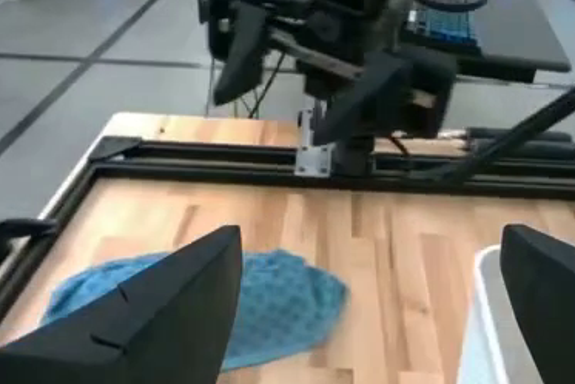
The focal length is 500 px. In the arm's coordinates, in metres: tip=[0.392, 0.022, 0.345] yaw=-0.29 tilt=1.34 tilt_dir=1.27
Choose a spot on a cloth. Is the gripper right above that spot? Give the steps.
Cloth: pixel (293, 296)
Going straight down, the gripper lands: below the image
Offset right in the image: about -0.038 m
Offset up in the image: about 0.257 m
Image right, in the arm's axes = (cos(yaw), sin(yaw)) = (cos(-0.29), sin(-0.29)) = (0.958, -0.286)
Image up, in the arm's axes = (-sin(yaw), cos(yaw)) = (0.286, 0.958)
Move = offset right * image right + offset up * image up = -0.038 * (0.958, -0.286) + 0.257 * (0.286, 0.958) = (0.037, 0.257) m
New position = tip + move = (0.392, 0.022) + (0.037, 0.257) = (0.429, 0.279) m
Distance to move = sqrt(0.037^2 + 0.257^2) = 0.260 m
Lined up (within 0.02 m)? 0.260 >= 0.02, so no
